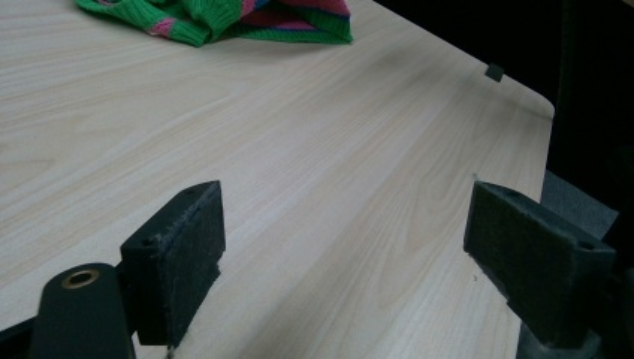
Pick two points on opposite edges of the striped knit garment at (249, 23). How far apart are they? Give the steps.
Actual span ≈ 19.9 cm
Edges: (129, 23), (349, 23)
Span in pixels = 349 − 129 = 220 px
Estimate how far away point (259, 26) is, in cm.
30.5
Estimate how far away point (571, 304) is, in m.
0.066
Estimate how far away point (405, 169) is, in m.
0.234
